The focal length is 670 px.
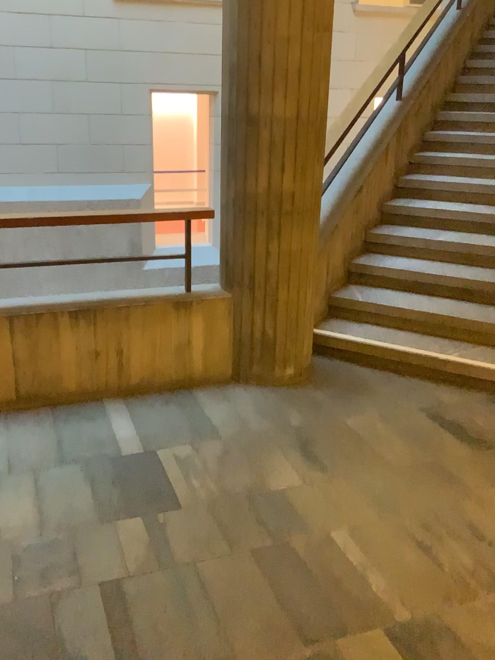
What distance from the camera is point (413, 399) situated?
3.50 metres

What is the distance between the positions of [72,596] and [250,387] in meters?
1.70

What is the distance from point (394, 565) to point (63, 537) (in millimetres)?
1141

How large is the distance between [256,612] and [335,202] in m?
2.90

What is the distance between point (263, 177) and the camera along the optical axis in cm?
328

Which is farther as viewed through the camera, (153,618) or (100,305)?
(100,305)

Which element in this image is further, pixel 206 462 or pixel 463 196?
pixel 463 196

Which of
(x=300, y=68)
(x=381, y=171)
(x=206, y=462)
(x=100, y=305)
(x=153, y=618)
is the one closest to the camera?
(x=153, y=618)

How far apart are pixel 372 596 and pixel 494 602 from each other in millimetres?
380

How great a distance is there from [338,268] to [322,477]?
1947mm

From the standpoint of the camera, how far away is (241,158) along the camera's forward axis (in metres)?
3.23

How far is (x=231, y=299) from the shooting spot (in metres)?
3.50

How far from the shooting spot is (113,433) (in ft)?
10.1

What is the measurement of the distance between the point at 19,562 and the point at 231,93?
2211 mm

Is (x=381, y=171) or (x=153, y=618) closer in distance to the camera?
(x=153, y=618)

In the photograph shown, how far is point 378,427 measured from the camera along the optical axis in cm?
319

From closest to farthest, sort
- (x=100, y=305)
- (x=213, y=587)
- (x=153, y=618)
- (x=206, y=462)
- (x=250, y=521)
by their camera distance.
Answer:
1. (x=153, y=618)
2. (x=213, y=587)
3. (x=250, y=521)
4. (x=206, y=462)
5. (x=100, y=305)

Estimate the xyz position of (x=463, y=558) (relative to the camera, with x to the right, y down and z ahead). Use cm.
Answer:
(74, 78, 232)

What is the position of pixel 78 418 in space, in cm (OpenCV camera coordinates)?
(-81, 42, 321)

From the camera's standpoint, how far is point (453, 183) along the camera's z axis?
16.1 feet

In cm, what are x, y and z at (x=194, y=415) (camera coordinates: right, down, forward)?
(-26, 42, 329)

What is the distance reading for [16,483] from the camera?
2.65 m

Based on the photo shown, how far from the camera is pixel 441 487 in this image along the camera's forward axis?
272 centimetres
